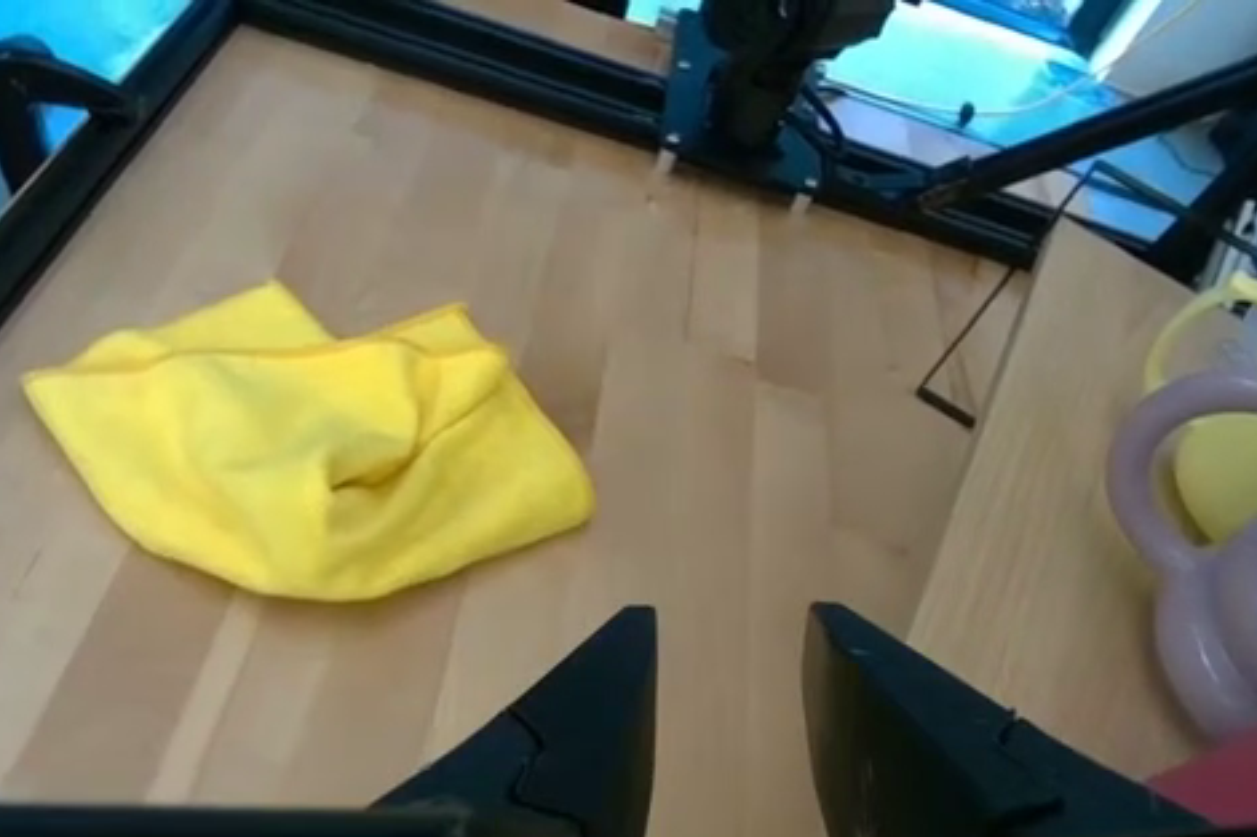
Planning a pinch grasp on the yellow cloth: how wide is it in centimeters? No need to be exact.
20
